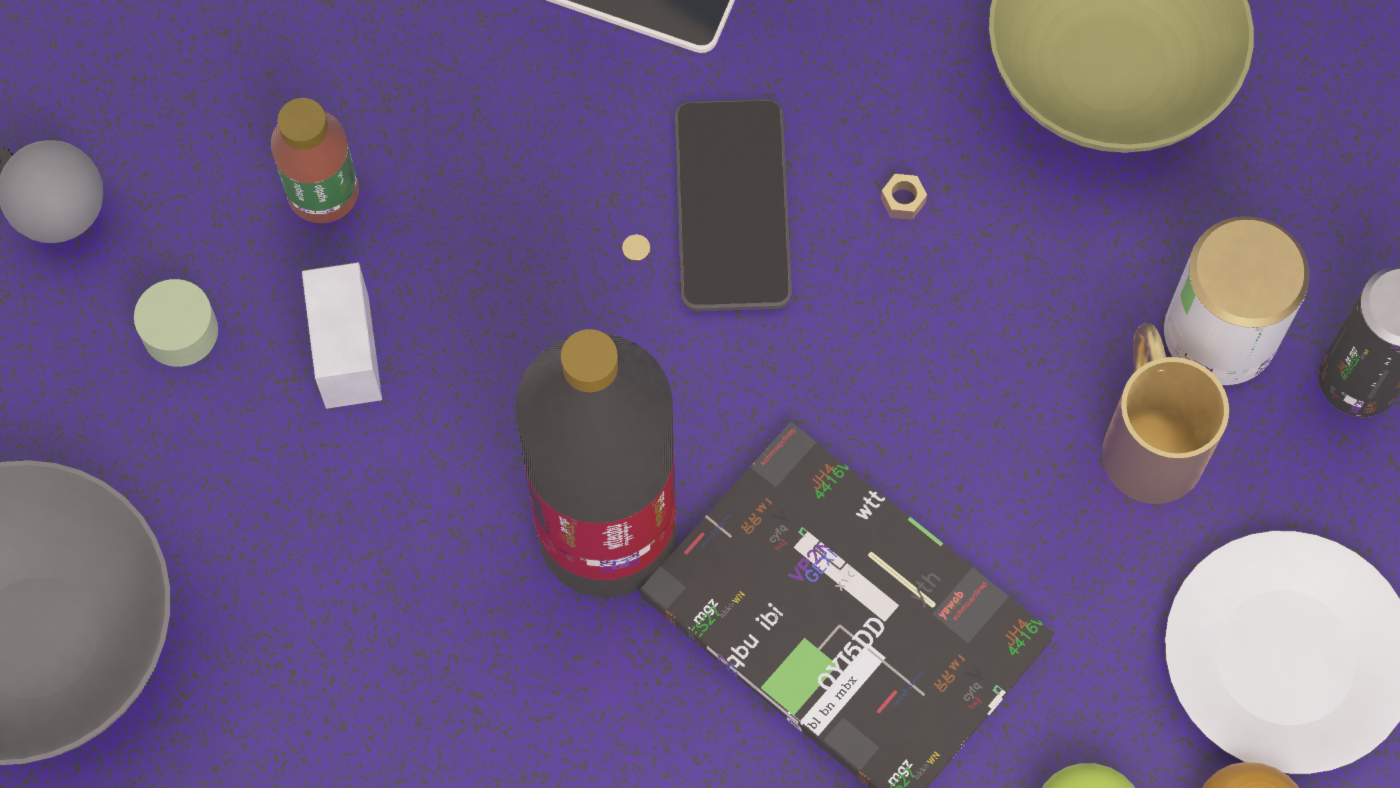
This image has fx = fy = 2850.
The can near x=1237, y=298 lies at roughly 175 cm from the camera.
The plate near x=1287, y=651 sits 178 cm from the camera.
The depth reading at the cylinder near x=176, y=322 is 183 cm.
